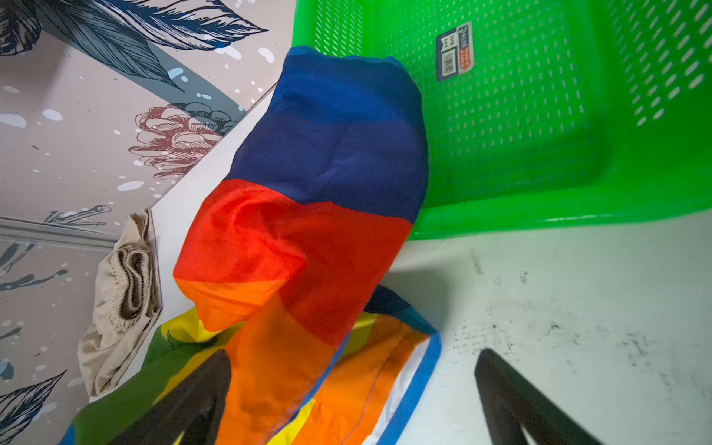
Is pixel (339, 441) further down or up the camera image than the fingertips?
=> down
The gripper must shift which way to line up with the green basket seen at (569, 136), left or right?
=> right
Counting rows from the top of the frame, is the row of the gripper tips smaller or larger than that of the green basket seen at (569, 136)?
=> larger
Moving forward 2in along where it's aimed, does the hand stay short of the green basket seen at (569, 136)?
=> yep
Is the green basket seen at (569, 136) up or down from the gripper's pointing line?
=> up
